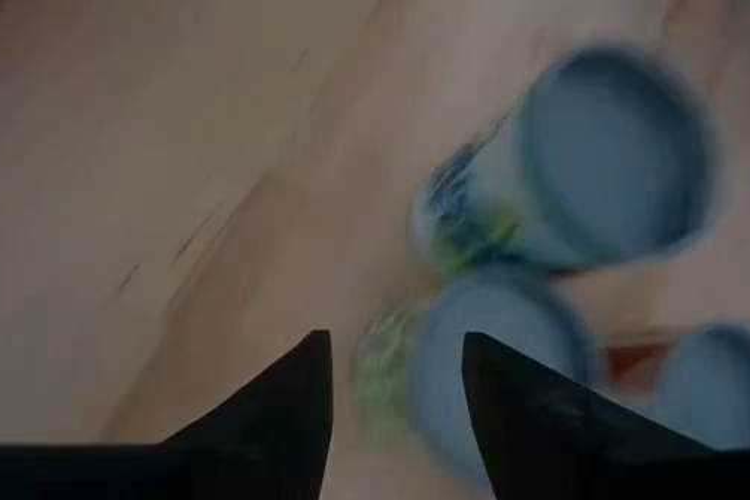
**Would the tool's pointing direction hit within 2.7 centimeters of the small blue-grey-topped can at (577,191)?
a: Yes
b: No**
b

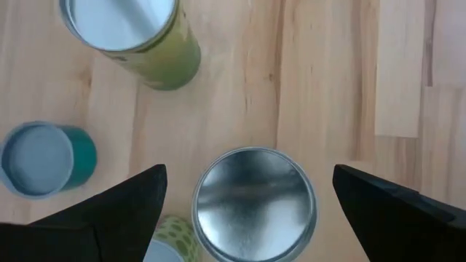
**Would the tool's pointing direction hit within 4 centimeters of the wider silvery-topped can at (255,207)?
a: Yes
b: No**
a

